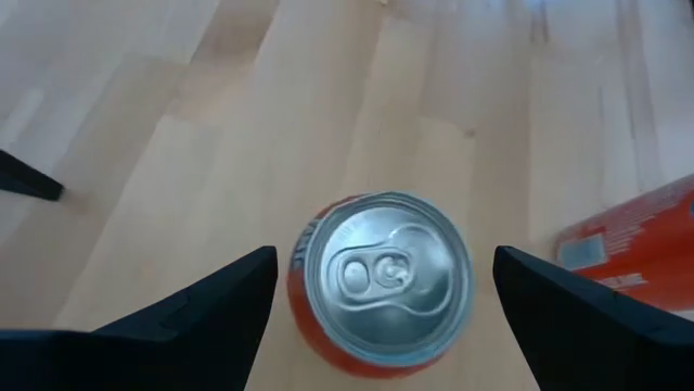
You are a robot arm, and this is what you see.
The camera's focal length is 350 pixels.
how far ahead along the gripper direction is the can @ (627,249)
Use m. Tell me briefly. Depth-wise, along the approach, the can @ (627,249) lies in front of the fingers by 0.072 m.
Does the can @ (627,249) lie left or right of the jaws? Tell me briefly. The side of the gripper that the can @ (627,249) is on is the right.
